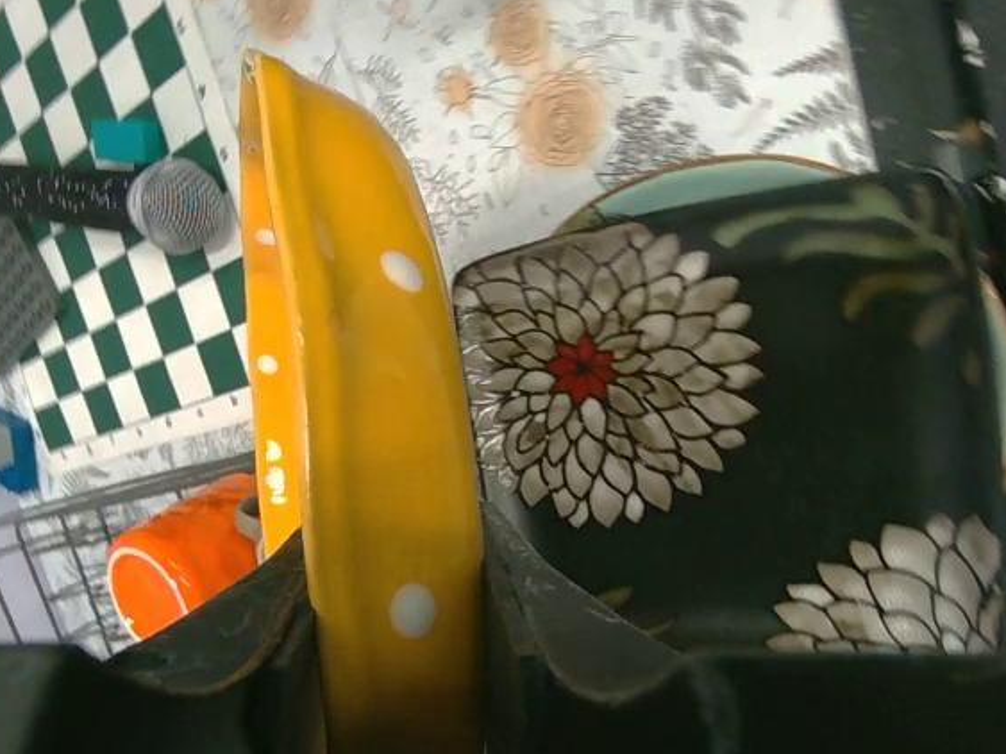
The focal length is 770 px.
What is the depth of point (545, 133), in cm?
33.7
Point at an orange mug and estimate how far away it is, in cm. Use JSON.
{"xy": [184, 554], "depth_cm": 40.2}
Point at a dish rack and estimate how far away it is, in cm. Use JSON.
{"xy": [16, 565], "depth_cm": 69.5}
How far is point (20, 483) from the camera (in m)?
0.660
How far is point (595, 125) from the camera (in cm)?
32.5
